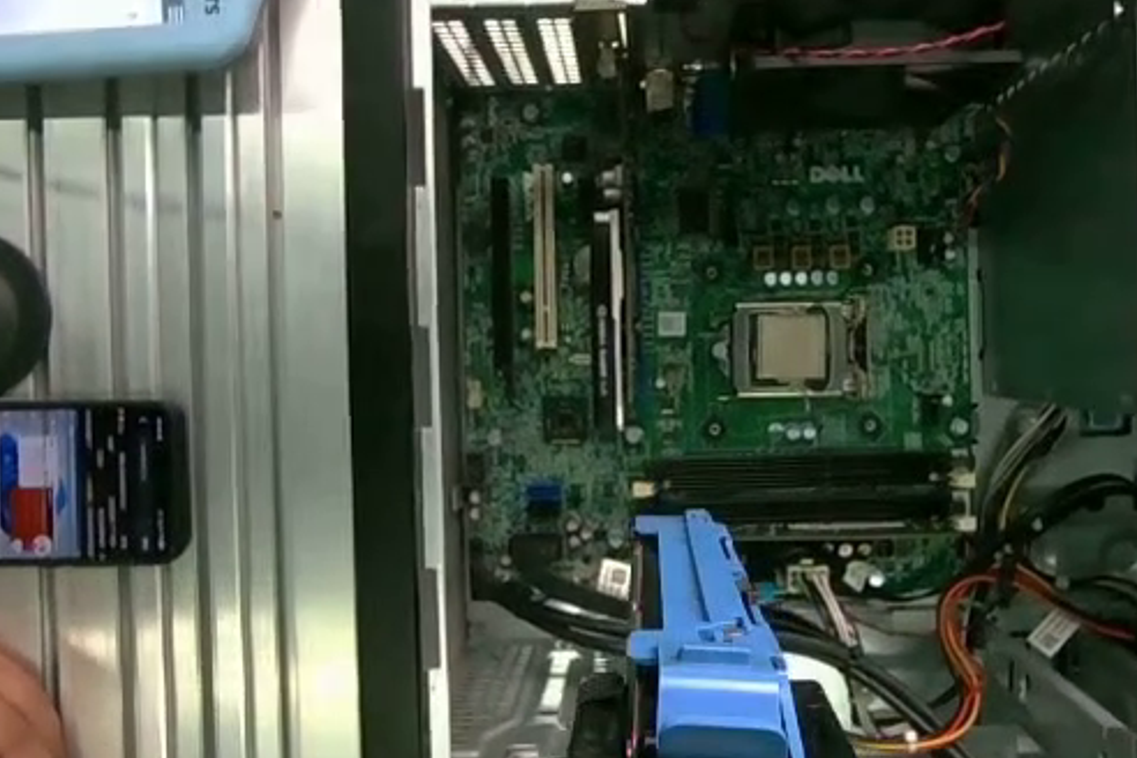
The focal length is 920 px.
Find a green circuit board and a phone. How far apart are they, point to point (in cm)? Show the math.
Green circuit board: pixel (796, 262), depth ≈ 43.2 cm
Phone: pixel (45, 481), depth ≈ 43.9 cm
Gap in the image plane ≈ 37.8 cm
Depth gap = 43.9 − 43.2 = 0.7 cm
Total distance = √(gap in the image plane² + depth gap²) = √(37.8² + 0.7²) = 37.8 cm
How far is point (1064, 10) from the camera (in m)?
0.308
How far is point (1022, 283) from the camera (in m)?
0.401
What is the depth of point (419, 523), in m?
0.285
